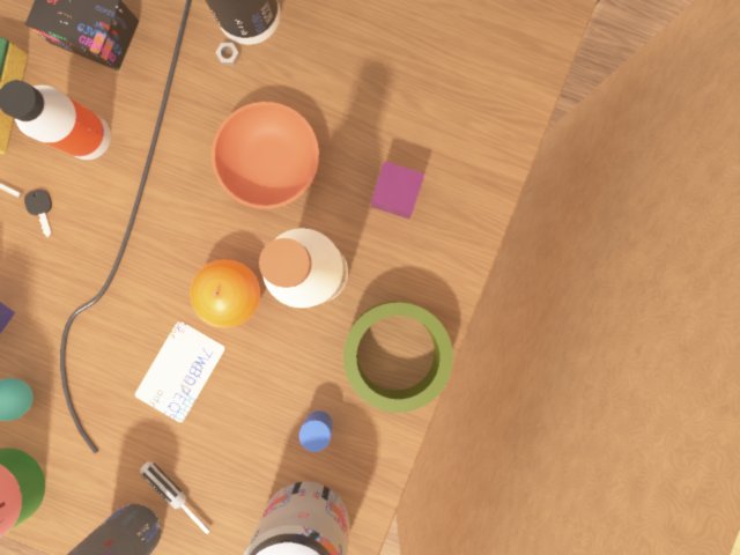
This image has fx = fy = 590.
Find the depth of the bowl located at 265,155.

58.3 cm.

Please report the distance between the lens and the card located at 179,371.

58.2 cm.

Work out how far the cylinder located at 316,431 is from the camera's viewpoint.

53.9 cm.

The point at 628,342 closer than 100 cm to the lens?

Yes.

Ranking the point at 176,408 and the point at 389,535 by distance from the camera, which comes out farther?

The point at 389,535.

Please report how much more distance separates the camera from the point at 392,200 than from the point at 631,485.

17.5 cm.

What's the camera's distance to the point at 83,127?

53.3 cm.

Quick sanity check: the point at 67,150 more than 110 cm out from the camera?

No.

